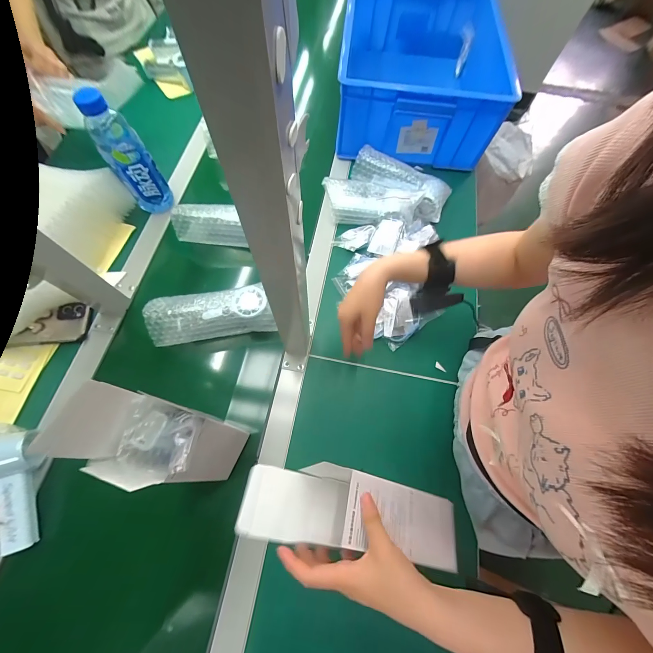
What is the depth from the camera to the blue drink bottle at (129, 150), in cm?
52.2
